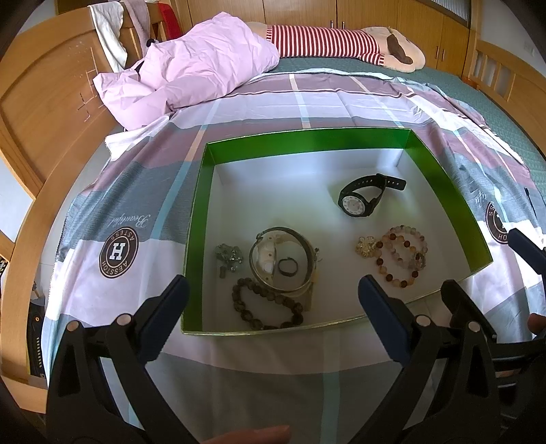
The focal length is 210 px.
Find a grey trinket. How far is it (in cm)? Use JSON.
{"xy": [229, 257], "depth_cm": 21.1}
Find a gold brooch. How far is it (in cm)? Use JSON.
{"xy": [366, 246], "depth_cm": 21.1}
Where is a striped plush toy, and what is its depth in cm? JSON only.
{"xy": [341, 44], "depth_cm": 65.5}
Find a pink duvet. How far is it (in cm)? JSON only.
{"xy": [191, 68], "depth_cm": 41.8}
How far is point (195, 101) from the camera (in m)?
0.428
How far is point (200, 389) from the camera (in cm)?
14.1
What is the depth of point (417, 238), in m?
0.210
